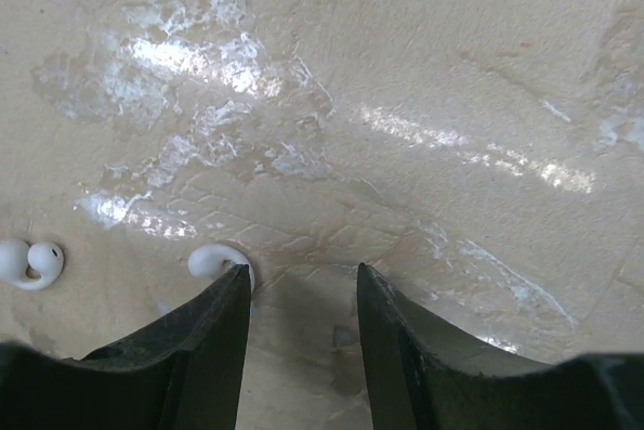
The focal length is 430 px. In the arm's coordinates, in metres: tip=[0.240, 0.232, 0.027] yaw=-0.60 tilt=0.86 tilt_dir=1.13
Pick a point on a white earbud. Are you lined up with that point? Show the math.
White earbud: at (12, 257)
Where the gripper would land if it went straight down: (309, 268)
Gap right in the picture ~ -0.122 m
Gap up in the picture ~ 0.003 m
Picture right, in the arm's axes = (cos(yaw), sin(yaw)) = (cos(-0.60), sin(-0.60)) = (0.825, -0.565)
Picture up, in the arm's axes = (-sin(yaw), cos(yaw)) = (0.565, 0.825)
Move = gap right * picture right + gap up * picture up = -0.122 * (0.825, -0.565) + 0.003 * (0.565, 0.825) = (-0.099, 0.071) m
New position = tip + move = (0.240, 0.232) + (-0.099, 0.071) = (0.141, 0.303) m
Length of the move = sqrt((-0.099)**2 + 0.071**2) = 0.122 m
Lined up (within 0.02 m)? 0.122 >= 0.02, so no
